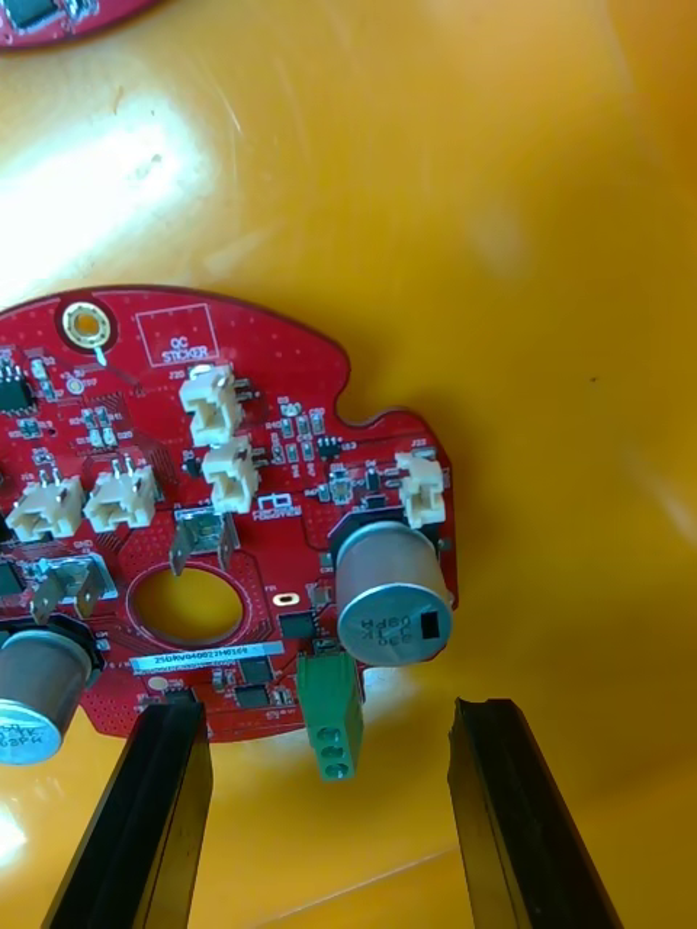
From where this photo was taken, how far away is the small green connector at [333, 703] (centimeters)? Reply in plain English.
In camera coordinates, the small green connector at [333, 703] has a depth of 10 cm.
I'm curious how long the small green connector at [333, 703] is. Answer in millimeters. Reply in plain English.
The actual length of the small green connector at [333, 703] is close to 21 mm.
